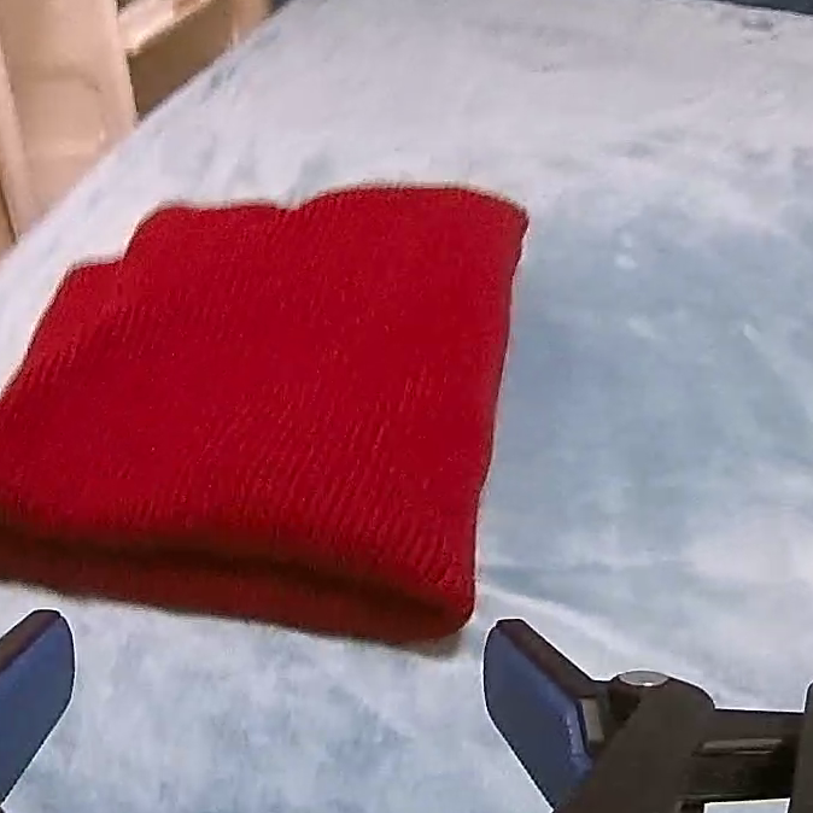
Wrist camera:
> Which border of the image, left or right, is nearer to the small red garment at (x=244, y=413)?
left
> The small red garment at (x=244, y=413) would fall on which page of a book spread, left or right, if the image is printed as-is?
left
